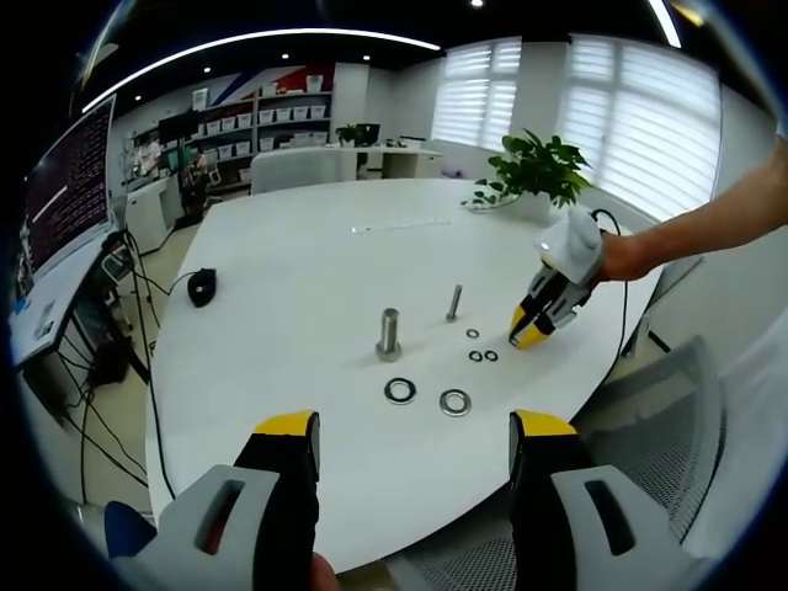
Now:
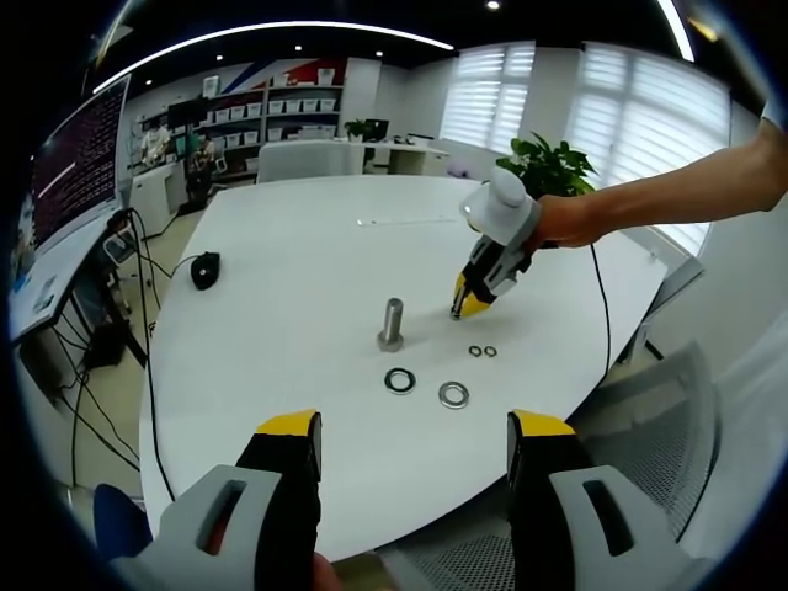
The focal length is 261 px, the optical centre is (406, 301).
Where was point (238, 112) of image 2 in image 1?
[229, 124]
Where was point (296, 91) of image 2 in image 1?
[285, 100]
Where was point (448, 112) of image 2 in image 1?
[439, 113]
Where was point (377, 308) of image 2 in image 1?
[373, 319]
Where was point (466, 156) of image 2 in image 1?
[458, 156]
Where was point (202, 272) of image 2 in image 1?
[199, 289]
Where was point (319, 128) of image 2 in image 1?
[310, 135]
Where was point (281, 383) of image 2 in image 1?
[282, 398]
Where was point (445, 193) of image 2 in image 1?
[440, 195]
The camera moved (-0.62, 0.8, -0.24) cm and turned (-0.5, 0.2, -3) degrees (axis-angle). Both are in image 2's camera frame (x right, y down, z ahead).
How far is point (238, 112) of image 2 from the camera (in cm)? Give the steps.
Same point in image 1: (229, 124)
Lens distortion: too large to triangulate
Estimated depth ≈ 273.8 cm
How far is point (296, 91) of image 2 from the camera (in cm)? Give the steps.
Same point in image 1: (285, 100)
Lens distortion: too large to triangulate
Estimated depth ≈ 301.8 cm
